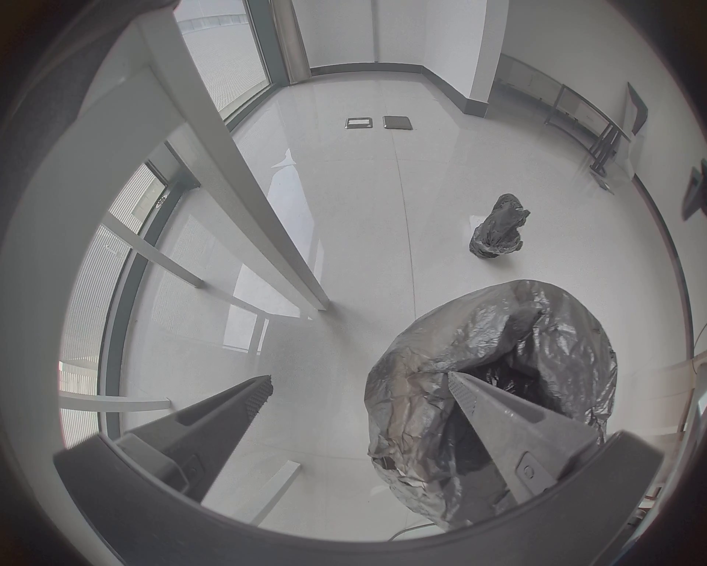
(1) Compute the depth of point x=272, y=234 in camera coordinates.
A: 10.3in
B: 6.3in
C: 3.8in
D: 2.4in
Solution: B
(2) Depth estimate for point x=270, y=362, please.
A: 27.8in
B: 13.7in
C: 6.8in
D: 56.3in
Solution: B
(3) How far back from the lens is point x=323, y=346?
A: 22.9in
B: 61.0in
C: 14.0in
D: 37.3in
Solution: C
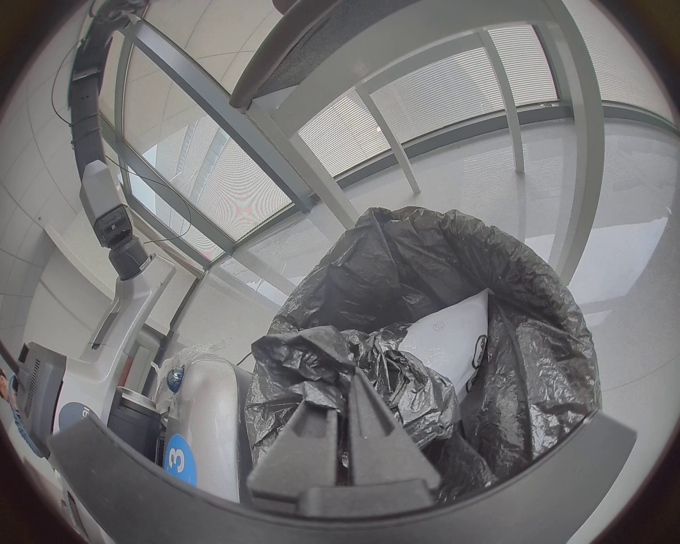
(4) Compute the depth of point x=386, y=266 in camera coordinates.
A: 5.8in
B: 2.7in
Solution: A
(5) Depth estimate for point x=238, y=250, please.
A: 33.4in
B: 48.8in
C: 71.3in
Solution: C
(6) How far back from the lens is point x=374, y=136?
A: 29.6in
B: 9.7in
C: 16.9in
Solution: A
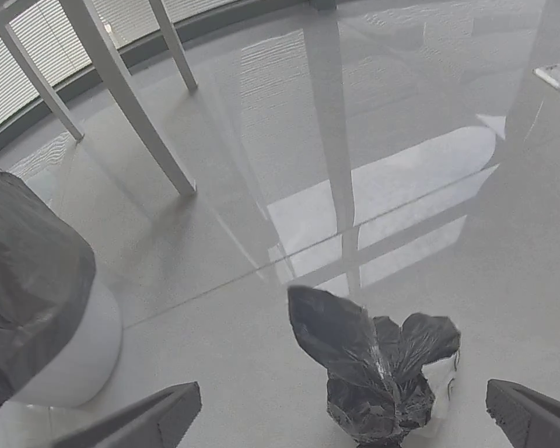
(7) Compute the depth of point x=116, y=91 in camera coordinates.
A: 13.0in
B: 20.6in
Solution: A
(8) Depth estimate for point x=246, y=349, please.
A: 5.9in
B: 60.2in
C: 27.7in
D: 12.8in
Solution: D
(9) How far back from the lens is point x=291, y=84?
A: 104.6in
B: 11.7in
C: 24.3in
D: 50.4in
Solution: C
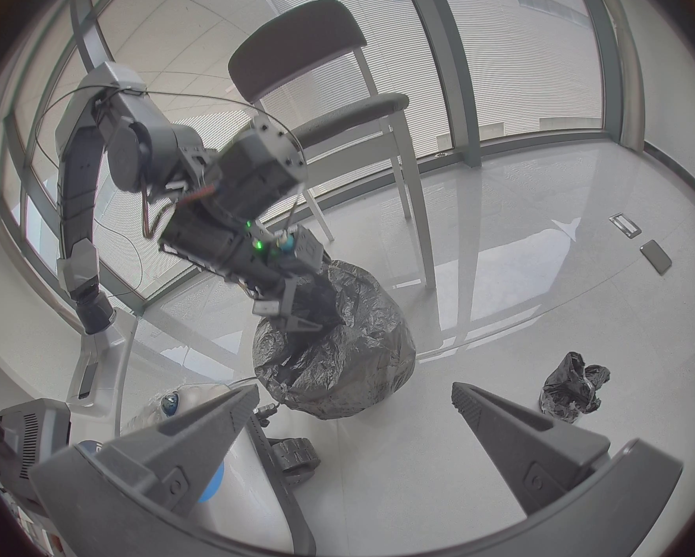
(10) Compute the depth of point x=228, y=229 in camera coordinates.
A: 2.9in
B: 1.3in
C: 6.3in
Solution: C
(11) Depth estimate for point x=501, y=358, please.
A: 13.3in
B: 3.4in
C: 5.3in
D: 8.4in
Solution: A
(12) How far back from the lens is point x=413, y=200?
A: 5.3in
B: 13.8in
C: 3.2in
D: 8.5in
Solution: B
